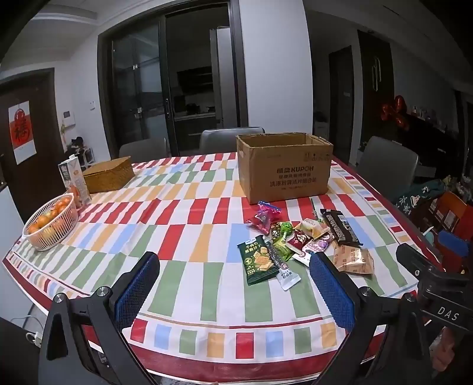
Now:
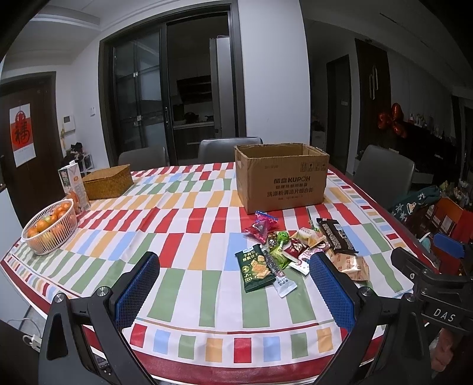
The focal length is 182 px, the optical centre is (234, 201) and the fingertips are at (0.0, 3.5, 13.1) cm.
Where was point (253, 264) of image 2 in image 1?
[256, 256]
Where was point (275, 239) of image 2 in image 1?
[278, 230]
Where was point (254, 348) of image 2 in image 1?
[257, 343]
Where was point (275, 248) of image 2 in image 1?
[278, 240]
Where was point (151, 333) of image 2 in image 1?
[152, 328]
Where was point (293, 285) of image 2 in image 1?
[297, 277]
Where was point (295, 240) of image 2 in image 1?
[299, 231]
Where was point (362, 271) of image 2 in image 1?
[367, 264]
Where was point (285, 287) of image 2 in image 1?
[289, 280]
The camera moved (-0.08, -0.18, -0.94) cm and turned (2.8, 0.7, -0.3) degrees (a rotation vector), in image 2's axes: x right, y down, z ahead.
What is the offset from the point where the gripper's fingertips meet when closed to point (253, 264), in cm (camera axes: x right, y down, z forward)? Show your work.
Same point in image 1: (256, 256)
Lens distortion: small
Corrected for the turn = (256, 256) rotated by (-2.8, -0.7, 0.3) degrees = (254, 266)
Shift in y = 266 − 264 = 2 px, too small to triangulate
Depth by eye ≈ 30.0 cm
Right of the camera ≈ 3.3 cm
Down from the camera ≈ 10.8 cm
Offset = (right, down, depth) − fingertips = (3.3, 10.8, 30.0) − (0.0, 3.5, 13.1) = (3.3, 7.3, 16.9) cm
Between the fingers? no
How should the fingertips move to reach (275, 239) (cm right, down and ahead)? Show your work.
Same point in image 1: (278, 230)
Lens distortion: small
Corrected for the turn = (278, 230) rotated by (-2.8, -0.7, 0.3) degrees = (276, 239)
Shift in x = 276 − 275 = 1 px, too small to triangulate
Depth by eye ≈ 35.3 cm
Right of the camera ≈ 8.2 cm
Down from the camera ≈ 7.5 cm
Offset = (right, down, depth) − fingertips = (8.2, 7.5, 35.3) − (0.0, 3.5, 13.1) = (8.2, 4.0, 22.2) cm
Between the fingers? no
